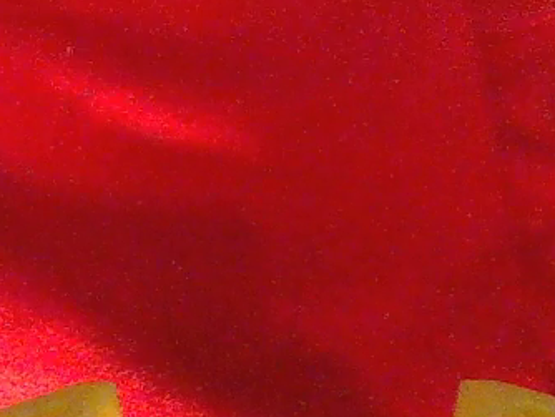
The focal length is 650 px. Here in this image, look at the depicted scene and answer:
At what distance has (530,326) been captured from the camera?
13.7cm

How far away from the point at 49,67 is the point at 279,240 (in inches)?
2.32

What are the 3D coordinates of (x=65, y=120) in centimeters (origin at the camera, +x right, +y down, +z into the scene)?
(-4.3, -1.8, 13.2)

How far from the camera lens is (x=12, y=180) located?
0.432ft

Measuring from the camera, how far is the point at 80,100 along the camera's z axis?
0.132 m

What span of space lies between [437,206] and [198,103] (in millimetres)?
53

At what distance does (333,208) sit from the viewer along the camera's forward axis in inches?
5.31

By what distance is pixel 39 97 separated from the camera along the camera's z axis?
132 mm

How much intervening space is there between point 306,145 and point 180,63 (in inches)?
1.20

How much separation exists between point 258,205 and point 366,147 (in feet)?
0.083

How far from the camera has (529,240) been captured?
0.134m

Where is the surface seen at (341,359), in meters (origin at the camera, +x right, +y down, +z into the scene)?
(0.013, 0.032, 0.138)

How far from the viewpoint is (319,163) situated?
0.133 m

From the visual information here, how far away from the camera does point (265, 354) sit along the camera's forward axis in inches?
5.35

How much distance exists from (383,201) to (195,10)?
0.054 m

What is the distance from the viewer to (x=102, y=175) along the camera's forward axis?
13.4 centimetres

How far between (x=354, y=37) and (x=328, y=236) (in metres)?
0.041

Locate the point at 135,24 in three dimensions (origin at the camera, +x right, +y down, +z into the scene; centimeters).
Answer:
(-2.9, -3.7, 13.0)
